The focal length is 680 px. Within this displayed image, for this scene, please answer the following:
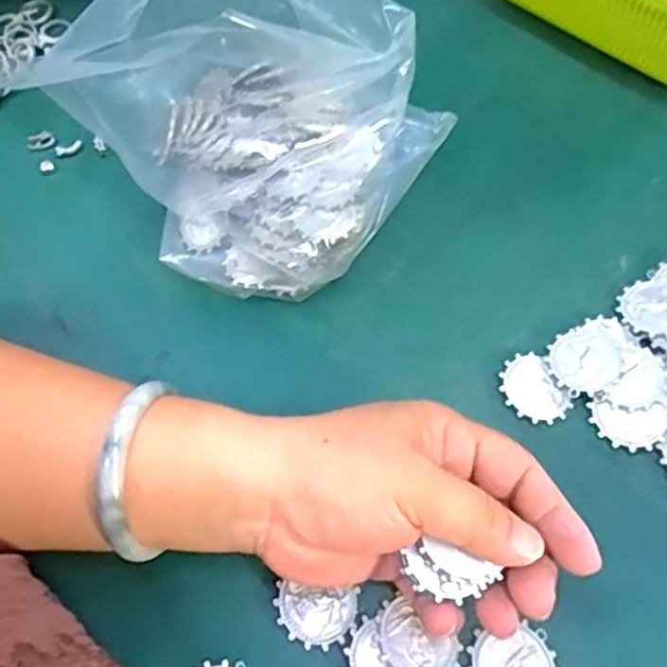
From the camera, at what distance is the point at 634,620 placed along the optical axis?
300 mm

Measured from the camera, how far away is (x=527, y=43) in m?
0.441

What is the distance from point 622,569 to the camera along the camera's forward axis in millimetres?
309

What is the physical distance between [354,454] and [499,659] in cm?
11.2

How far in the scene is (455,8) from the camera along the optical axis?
451 millimetres

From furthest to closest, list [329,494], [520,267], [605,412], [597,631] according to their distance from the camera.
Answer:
[520,267] > [605,412] > [597,631] > [329,494]

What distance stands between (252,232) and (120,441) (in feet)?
0.428

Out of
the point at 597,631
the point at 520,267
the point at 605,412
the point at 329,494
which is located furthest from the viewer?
the point at 520,267

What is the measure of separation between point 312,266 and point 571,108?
0.666ft

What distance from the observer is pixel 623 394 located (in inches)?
12.96

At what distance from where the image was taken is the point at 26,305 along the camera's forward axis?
35.2 centimetres

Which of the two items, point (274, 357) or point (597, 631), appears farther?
point (274, 357)

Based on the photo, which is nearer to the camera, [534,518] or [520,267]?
[534,518]

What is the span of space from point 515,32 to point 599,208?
145 mm

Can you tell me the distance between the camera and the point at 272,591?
29.5 centimetres

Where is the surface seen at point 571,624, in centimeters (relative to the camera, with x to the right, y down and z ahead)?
(9.6, 11.7, 29.8)

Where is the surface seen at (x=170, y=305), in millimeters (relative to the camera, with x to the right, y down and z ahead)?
(-87, -16, 357)

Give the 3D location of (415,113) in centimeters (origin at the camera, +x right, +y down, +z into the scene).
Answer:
(4.6, -12.4, 37.6)

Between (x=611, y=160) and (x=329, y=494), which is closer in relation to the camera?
(x=329, y=494)

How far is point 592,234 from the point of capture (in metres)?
0.381

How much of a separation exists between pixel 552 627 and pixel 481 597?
5.3 cm

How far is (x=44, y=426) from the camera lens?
0.841 ft

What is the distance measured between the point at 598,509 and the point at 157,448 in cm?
19.4
